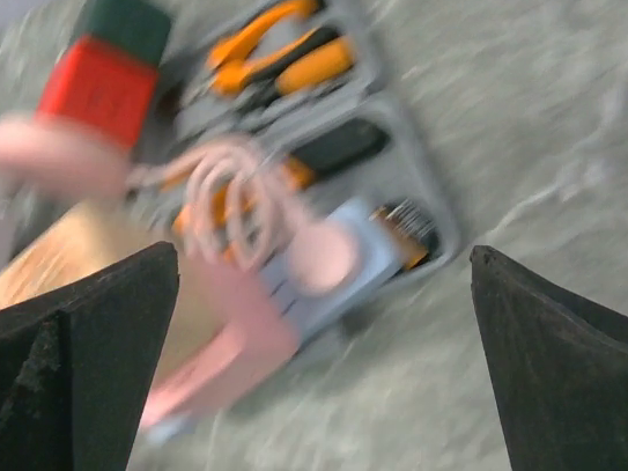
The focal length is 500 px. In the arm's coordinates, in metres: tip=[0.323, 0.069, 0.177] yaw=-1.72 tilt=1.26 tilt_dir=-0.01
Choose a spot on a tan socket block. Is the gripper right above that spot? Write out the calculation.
Tan socket block: pixel (91, 238)
Spot straight below the gripper: (444, 317)
Offset right in the picture ~ -0.097 m
Offset up in the picture ~ 0.015 m
Picture right, in the arm's axes = (cos(yaw), sin(yaw)) = (cos(-1.72), sin(-1.72)) = (-0.149, -0.989)
Picture up, in the arm's axes = (-sin(yaw), cos(yaw)) = (0.989, -0.149)
Move = offset right * picture right + offset up * picture up = -0.097 * (-0.149, -0.989) + 0.015 * (0.989, -0.149) = (0.029, 0.094) m
Target = tip + move = (0.323, 0.069) + (0.029, 0.094) = (0.352, 0.163) m
Distance to move = sqrt(0.029**2 + 0.094**2) = 0.098 m
Lined up (within 0.02 m)? 0.098 >= 0.02, so no
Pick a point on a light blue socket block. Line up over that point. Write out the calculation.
Light blue socket block: pixel (309, 314)
Spot straight below the gripper: (444, 317)
Offset right in the picture ~ -0.055 m
Offset up in the picture ~ -0.003 m
Picture right, in the arm's axes = (cos(yaw), sin(yaw)) = (cos(-1.72), sin(-1.72)) = (-0.149, -0.989)
Picture up, in the arm's axes = (-sin(yaw), cos(yaw)) = (0.989, -0.149)
Move = offset right * picture right + offset up * picture up = -0.055 * (-0.149, -0.989) + (-0.003) * (0.989, -0.149) = (0.005, 0.055) m
Target = tip + move = (0.323, 0.069) + (0.005, 0.055) = (0.328, 0.124) m
Distance to move = sqrt(0.005**2 + 0.055**2) = 0.055 m
Lined up already (within 0.02 m)? 0.055 >= 0.02, so no
